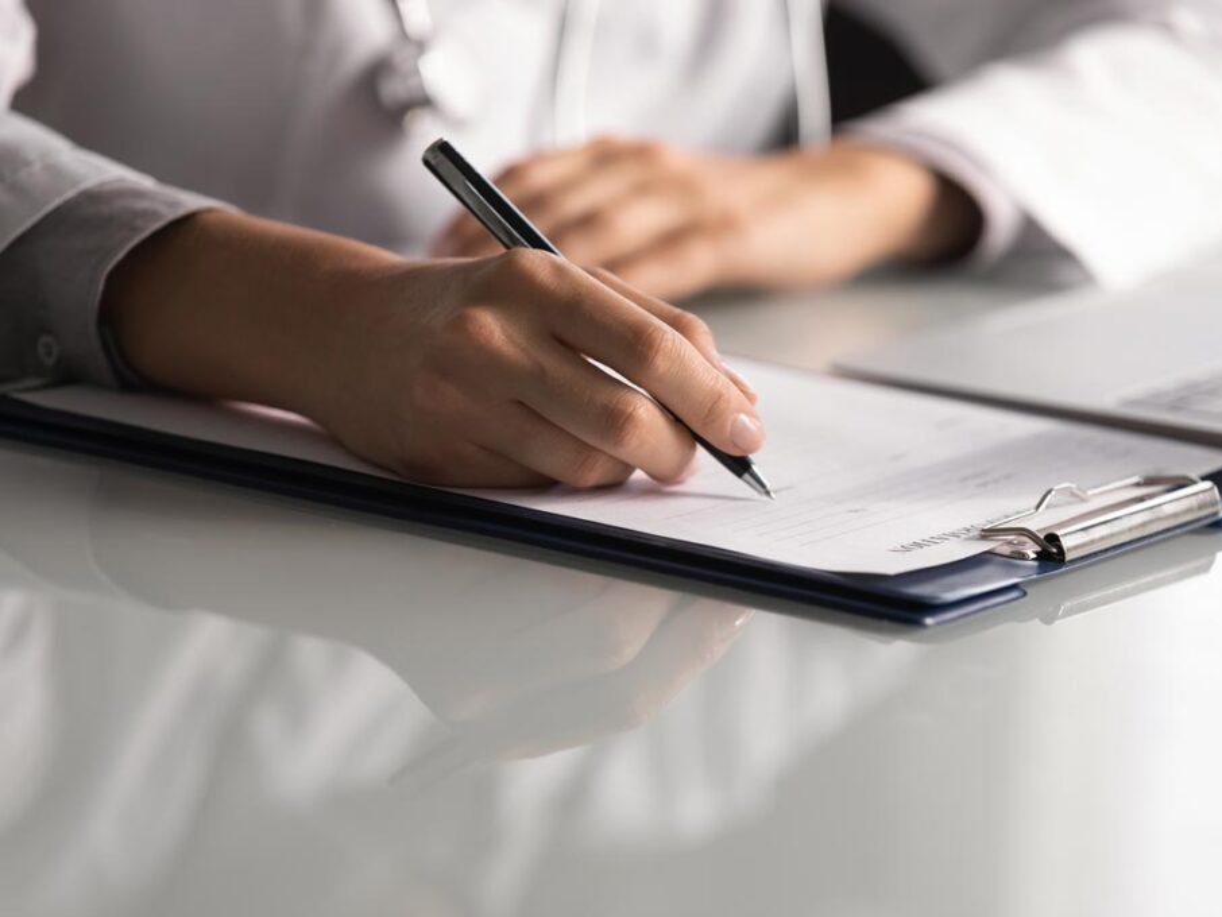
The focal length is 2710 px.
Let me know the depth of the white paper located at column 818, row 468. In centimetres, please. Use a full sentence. Looking through the camera, the white paper located at column 818, row 468 is about 69.0cm away.
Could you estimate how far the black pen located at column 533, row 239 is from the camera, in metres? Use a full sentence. Relative to the camera, the black pen located at column 533, row 239 sits at a depth of 0.694m.
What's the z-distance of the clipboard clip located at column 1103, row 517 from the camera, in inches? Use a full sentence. In this image, the depth of the clipboard clip located at column 1103, row 517 is roughly 25.2in.
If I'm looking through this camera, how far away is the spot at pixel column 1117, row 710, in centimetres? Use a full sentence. From the viewpoint of this photo, the spot at pixel column 1117, row 710 is 56.1cm away.
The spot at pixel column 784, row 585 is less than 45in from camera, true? yep
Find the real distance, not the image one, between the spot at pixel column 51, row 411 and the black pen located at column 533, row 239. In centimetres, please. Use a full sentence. A string stretched from the spot at pixel column 51, row 411 to the black pen located at column 533, row 239 would measure 14.1cm.
